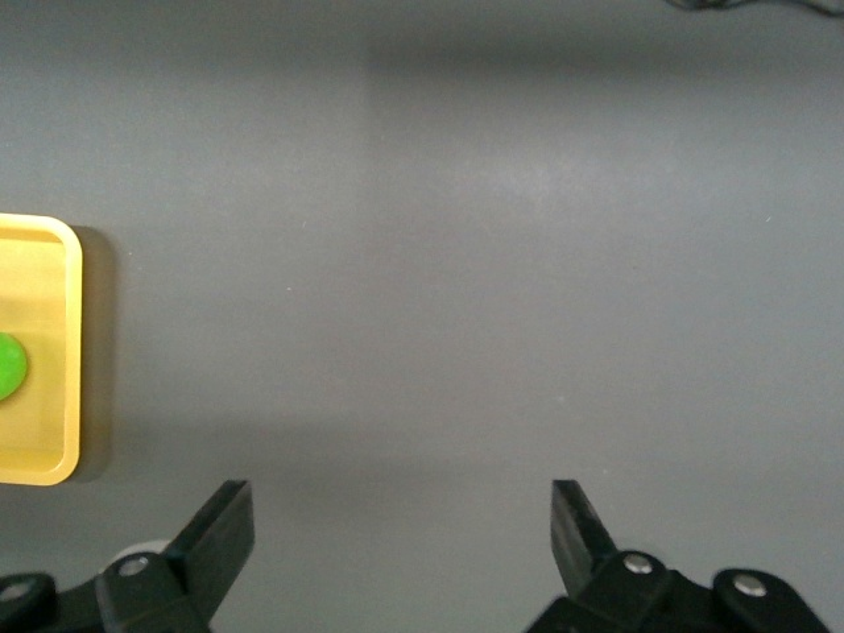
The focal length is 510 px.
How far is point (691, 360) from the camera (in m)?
0.506
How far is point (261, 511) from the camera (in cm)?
53.4
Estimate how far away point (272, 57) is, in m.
0.493
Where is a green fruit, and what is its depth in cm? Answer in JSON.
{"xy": [13, 356], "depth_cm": 49.5}
